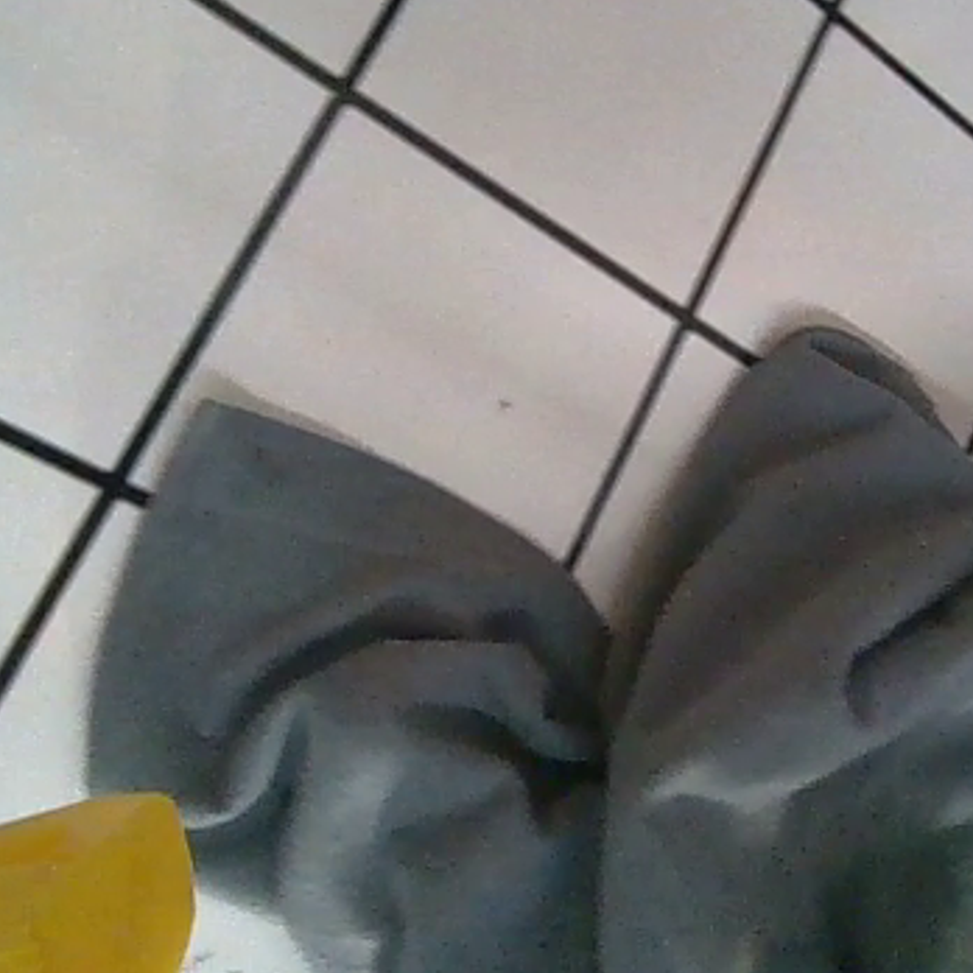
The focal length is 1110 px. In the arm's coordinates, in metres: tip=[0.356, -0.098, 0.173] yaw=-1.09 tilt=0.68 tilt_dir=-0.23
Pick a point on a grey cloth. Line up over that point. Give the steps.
Grey cloth: pixel (731, 865)
Going straight down, the gripper lands at: (274, 638)
Offset right in the image ~ 0.101 m
Offset up in the image ~ -0.057 m
Image right, in the arm's axes = (cos(yaw), sin(yaw)) = (cos(-1.09), sin(-1.09)) = (0.462, -0.887)
Image up, in the arm's axes = (-sin(yaw), cos(yaw)) = (0.887, 0.462)
Move = offset right * image right + offset up * image up = 0.101 * (0.462, -0.887) + (-0.057) * (0.887, 0.462) = (-0.004, -0.116) m
Goal = tip + move = (0.356, -0.098) + (-0.004, -0.116) = (0.352, -0.214) m
Length of the move = sqrt((-0.004)**2 + (-0.116)**2) = 0.116 m
Lined up to begin with (within 0.02 m)? 0.116 >= 0.02, so no
